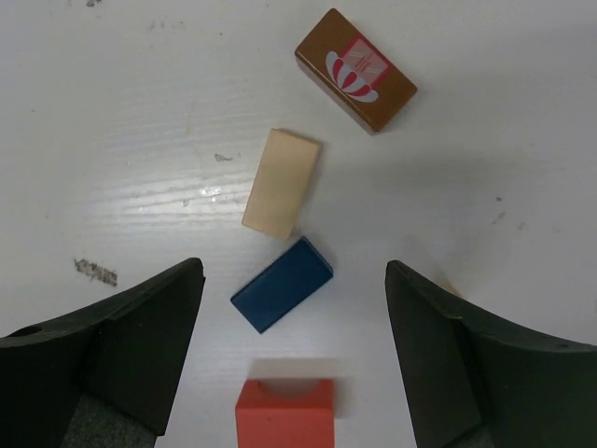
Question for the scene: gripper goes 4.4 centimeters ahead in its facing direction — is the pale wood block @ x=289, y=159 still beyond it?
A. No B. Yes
B. Yes
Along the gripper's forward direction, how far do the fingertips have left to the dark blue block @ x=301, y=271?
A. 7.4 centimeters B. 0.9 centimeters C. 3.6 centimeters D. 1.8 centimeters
C. 3.6 centimeters
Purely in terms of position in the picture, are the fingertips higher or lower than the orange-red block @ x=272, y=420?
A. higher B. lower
A. higher
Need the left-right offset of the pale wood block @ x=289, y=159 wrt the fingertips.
0.4 centimeters left
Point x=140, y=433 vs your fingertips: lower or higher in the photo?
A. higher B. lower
B. lower
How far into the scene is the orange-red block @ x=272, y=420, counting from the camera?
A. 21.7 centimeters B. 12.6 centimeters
A. 21.7 centimeters
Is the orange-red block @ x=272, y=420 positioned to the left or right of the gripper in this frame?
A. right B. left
B. left
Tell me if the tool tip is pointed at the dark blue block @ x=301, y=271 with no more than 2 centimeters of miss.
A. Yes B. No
B. No
